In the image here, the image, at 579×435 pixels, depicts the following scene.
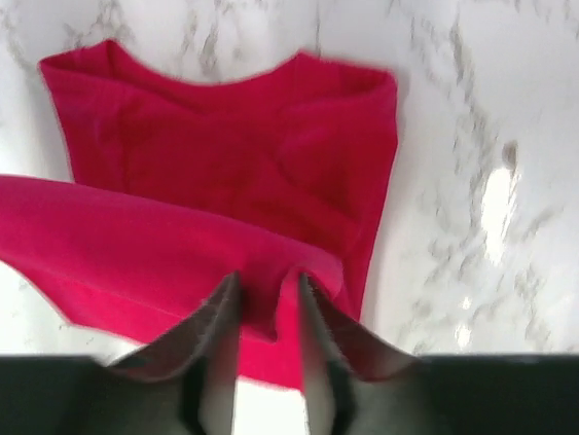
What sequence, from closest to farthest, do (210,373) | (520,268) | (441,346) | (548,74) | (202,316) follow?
(210,373), (202,316), (548,74), (520,268), (441,346)

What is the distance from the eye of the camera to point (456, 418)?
0.102ft

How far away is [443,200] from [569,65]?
8.7 centimetres

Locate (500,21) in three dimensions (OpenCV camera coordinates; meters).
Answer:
(0.105, -0.098, 0.205)

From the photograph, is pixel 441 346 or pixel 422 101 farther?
pixel 441 346

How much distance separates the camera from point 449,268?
0.816 feet

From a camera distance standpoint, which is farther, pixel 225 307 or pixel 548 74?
pixel 548 74

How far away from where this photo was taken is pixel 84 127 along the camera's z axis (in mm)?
289

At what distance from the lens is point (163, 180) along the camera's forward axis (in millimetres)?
284

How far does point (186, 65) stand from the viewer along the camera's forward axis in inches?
10.56

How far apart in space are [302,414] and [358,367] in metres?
0.29

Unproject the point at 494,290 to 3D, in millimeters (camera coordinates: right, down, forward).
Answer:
(123, 44, 243)

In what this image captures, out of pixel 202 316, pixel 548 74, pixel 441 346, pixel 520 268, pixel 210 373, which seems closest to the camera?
pixel 210 373

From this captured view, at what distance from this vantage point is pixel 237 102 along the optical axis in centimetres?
25.7

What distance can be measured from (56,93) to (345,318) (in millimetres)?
289

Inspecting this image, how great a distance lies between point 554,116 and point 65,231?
244 millimetres

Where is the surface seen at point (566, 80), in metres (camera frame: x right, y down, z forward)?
(0.136, -0.067, 0.203)

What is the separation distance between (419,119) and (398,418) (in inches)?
8.41

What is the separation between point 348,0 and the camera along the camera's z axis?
22.5 cm

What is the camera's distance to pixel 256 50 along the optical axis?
0.25 metres

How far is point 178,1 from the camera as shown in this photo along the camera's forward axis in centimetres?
25.8

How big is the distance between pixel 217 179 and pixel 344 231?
3.60 inches
